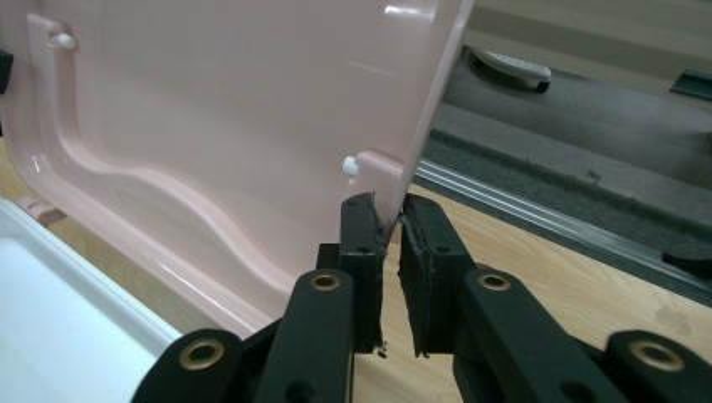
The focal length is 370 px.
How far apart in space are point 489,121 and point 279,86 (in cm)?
146.1

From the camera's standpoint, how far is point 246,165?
17.6 cm

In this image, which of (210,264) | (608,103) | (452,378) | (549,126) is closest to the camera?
(210,264)

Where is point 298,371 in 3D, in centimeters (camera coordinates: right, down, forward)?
(-0.8, 2.3, 5.0)

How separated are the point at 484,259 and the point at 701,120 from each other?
1839 millimetres

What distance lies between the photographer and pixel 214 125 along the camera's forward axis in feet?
0.59

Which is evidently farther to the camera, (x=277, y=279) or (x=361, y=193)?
(x=277, y=279)

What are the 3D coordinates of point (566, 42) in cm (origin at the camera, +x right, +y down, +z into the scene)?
(64.8, -48.7, 110.3)

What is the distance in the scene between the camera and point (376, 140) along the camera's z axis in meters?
0.13

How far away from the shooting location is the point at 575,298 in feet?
1.00

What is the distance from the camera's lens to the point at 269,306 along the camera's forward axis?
166 millimetres

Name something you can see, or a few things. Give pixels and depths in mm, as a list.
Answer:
- lid [210,99]: 176 mm

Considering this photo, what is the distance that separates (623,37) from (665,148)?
2.048 ft

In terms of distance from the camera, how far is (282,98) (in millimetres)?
160

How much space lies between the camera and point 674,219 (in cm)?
113.9

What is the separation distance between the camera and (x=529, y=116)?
1.50 m

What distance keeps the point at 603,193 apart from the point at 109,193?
1.39 meters

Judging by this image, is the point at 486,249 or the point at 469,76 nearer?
the point at 486,249
